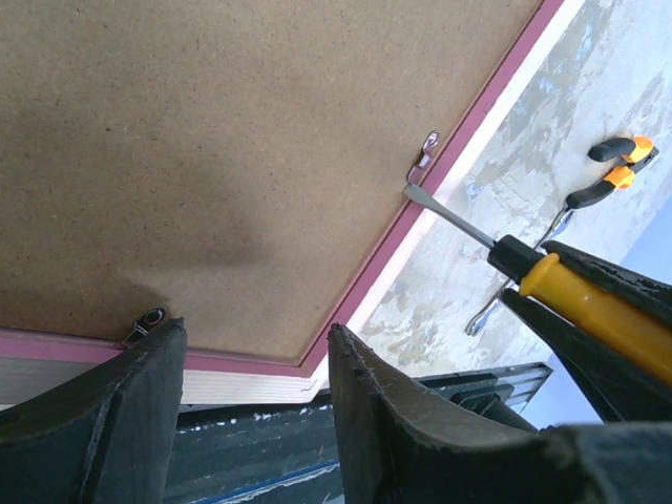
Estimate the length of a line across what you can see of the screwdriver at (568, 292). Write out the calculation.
Physical size ~ 1.4 cm
Edge pixels: (556, 312), (578, 276)
Size in pixels = sqrt((578 - 556)**2 + (312 - 276)**2) = 42 px
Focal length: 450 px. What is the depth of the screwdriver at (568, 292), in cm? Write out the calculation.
Depth = focal length * physical size / size in pixels = 450 * 1.4 / 42 = 15.0 cm
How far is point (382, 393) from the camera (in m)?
0.086
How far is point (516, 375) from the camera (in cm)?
60.7
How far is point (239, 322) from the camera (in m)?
0.171
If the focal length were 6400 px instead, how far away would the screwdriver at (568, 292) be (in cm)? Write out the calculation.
Depth = focal length * physical size / size in pixels = 6400 * 1.4 / 42 = 213.3 cm
